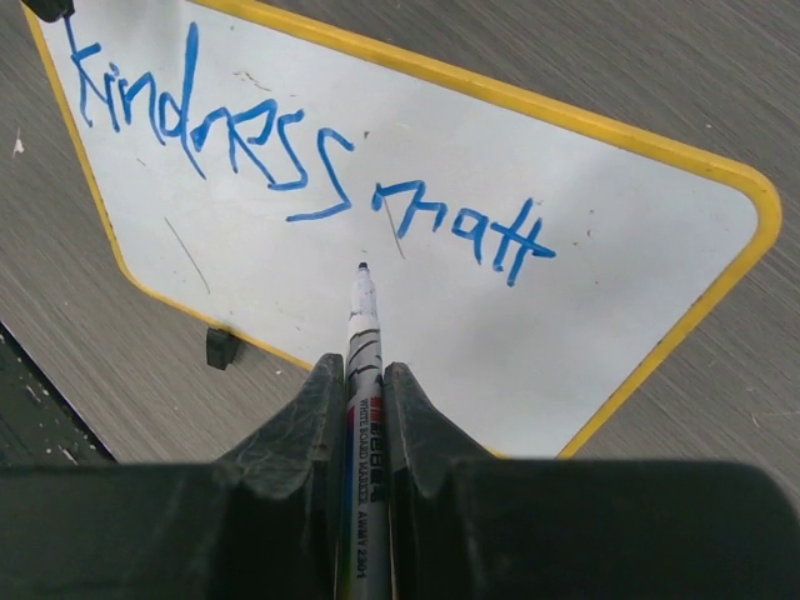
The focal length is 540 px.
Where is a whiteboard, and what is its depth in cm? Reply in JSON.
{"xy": [296, 153], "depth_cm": 22.0}
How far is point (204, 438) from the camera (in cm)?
37.0
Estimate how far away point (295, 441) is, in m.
0.089
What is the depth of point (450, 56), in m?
0.365
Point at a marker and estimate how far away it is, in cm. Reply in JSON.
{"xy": [363, 571], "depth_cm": 8.8}
